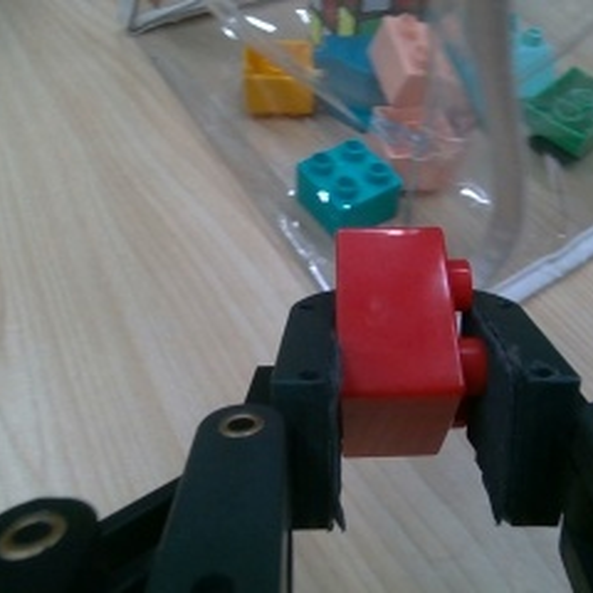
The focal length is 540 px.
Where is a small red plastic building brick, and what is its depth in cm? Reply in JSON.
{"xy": [396, 337], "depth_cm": 8.7}
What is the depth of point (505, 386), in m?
0.075
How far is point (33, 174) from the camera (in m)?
0.224
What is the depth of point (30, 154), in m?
0.230
